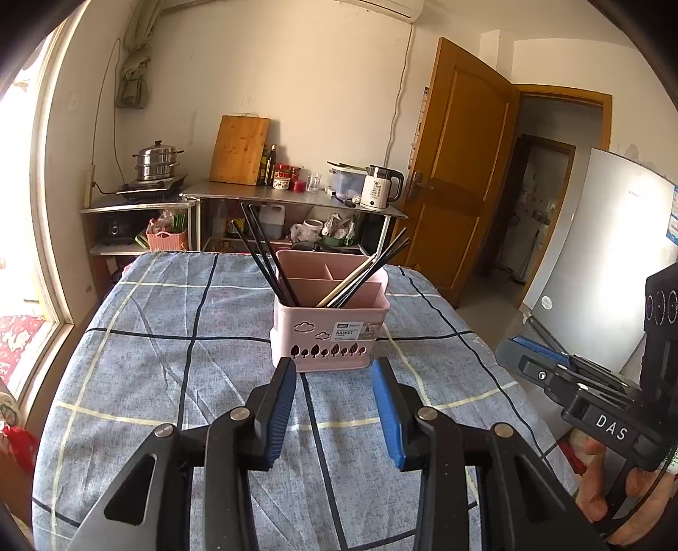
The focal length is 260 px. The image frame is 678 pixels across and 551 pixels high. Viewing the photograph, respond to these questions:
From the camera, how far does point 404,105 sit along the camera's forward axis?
1.418 meters

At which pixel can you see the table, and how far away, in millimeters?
[148,382], 267 millimeters

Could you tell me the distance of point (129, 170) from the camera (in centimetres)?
115.0

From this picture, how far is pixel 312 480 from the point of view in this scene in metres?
0.225

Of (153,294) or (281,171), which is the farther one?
(281,171)

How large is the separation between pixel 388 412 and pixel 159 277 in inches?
21.95

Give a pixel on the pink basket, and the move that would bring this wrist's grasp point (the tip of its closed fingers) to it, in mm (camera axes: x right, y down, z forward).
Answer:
(329, 335), offset (-8, 16, 209)

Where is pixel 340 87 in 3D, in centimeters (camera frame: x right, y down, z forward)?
(2.7, -135.2, 128.1)

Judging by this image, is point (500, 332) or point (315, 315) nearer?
point (315, 315)

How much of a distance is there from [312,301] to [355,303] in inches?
2.52

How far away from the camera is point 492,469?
0.053 meters

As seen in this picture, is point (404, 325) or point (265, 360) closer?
point (265, 360)

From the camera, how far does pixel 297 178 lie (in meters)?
1.537

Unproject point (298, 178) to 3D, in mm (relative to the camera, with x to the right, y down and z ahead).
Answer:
(-244, -760, 1548)

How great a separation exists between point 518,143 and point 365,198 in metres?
2.590

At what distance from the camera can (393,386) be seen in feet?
0.314

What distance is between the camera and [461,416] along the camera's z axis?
0.325 metres

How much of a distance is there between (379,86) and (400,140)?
42.7 centimetres

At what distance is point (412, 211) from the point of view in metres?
1.501
